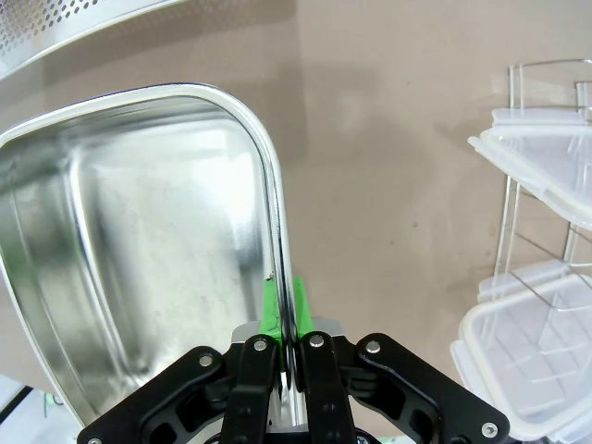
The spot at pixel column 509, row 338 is 8 cm above the table.
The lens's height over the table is 28 cm.
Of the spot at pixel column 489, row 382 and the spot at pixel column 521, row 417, the spot at pixel column 489, row 382 is lower.
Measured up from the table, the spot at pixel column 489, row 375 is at 11 cm.
